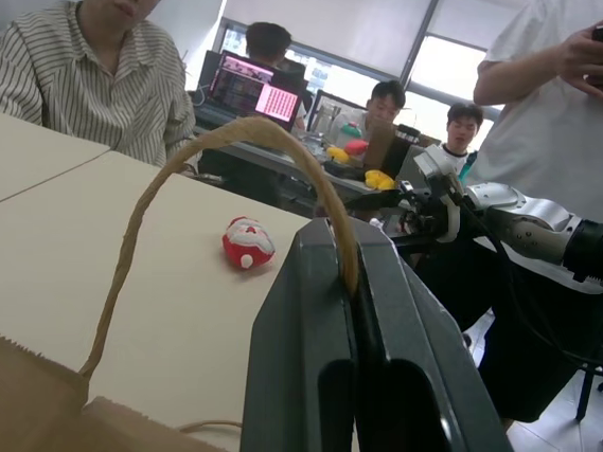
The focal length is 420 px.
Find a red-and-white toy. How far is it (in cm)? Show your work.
Position in the image: (248, 245)
Edges: (226, 253), (265, 233)
Size in the image = √((265 - 226)² + (253 - 233)²) = 44 px
True size ≈ 5.2 cm
Depth = focal length · true size / size in the image = 420 · 5.2 / 44 = 49.6 cm
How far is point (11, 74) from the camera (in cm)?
85.3
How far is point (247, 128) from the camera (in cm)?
7.7
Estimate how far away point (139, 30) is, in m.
0.972
